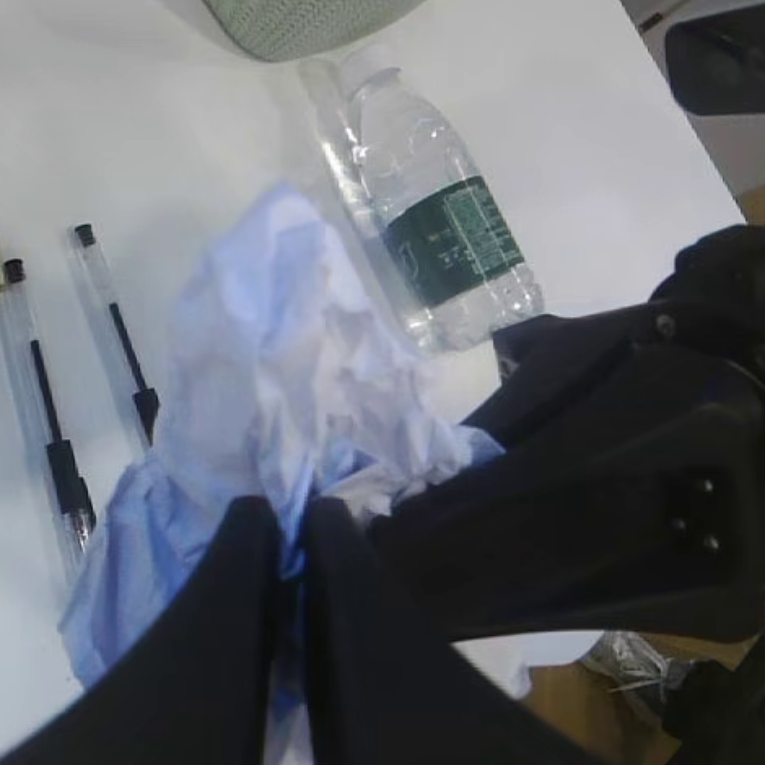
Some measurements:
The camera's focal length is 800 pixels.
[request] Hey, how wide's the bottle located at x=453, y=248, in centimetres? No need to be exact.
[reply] Something like 6cm.
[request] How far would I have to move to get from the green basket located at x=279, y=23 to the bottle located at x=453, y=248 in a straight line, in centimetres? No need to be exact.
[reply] They're about 15cm apart.
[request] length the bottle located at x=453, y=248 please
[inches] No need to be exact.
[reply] Looks like 7in.
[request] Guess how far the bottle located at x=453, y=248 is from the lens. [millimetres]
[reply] Somewhere near 431mm.
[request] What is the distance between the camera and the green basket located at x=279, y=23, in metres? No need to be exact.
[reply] Depth: 0.42m.
